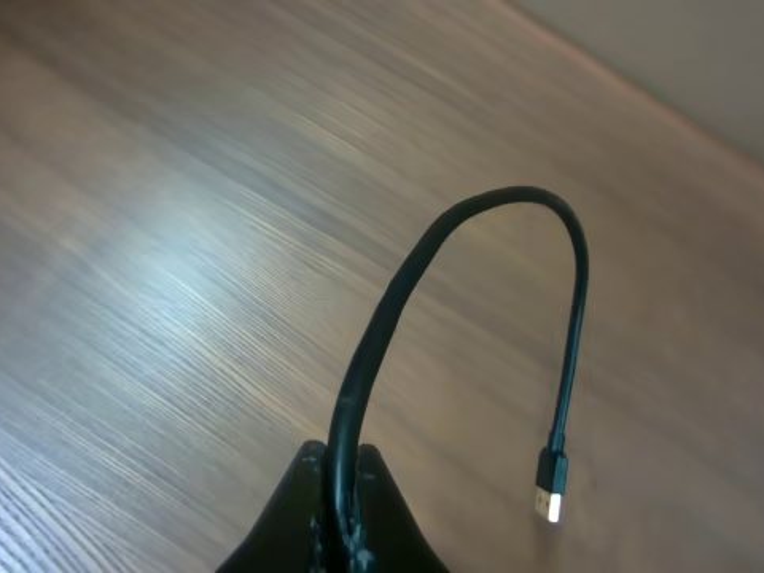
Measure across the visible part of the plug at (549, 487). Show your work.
Physical span ≈ 4.4 cm
Endpoints: (546, 518), (554, 452)
Span in the image = √((554 − 546)² + (518 − 452)²) = 66 px
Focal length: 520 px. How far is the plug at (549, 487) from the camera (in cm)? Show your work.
Depth = focal length × physical span / span in the image = 520 × 4.4 / 66 = 34.7 cm
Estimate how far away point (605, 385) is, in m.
0.365
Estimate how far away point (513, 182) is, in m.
0.396
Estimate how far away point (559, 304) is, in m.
0.376
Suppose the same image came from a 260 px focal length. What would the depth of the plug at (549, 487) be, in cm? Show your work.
Depth = focal length × physical span / span in the image = 260 × 4.4 / 66 = 17.3 cm
